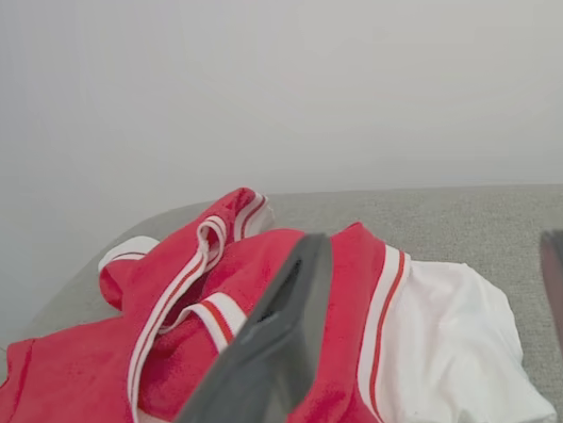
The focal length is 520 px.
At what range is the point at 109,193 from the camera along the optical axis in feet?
2.36

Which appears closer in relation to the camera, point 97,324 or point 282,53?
point 97,324

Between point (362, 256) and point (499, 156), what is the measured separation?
35.0 centimetres

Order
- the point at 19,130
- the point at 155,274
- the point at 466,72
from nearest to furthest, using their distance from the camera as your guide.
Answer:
the point at 155,274 < the point at 466,72 < the point at 19,130

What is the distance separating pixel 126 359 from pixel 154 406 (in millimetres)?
38

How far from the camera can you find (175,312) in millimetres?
288

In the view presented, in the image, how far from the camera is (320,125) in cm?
59.3

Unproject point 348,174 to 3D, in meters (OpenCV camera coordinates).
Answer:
(0.076, -0.042, 0.616)

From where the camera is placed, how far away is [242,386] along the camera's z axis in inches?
2.98

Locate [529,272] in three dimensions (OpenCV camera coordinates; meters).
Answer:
(0.157, 0.042, 0.318)

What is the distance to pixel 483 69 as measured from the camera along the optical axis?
506 mm

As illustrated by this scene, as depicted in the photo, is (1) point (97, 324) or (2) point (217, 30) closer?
(1) point (97, 324)

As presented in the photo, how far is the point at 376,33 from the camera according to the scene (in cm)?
52.1

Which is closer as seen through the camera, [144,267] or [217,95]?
[144,267]

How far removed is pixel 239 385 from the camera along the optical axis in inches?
2.99

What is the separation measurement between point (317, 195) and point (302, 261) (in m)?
0.39

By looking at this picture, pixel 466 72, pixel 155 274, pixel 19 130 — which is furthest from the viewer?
pixel 19 130

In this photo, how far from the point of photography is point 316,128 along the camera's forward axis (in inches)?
23.47

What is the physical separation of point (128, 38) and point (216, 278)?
40.1 centimetres

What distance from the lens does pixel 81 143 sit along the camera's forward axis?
690mm

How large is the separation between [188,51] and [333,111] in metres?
0.16

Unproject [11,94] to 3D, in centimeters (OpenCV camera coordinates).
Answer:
(-29.3, -13.3, 67.9)

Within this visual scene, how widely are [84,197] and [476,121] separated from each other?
0.48m
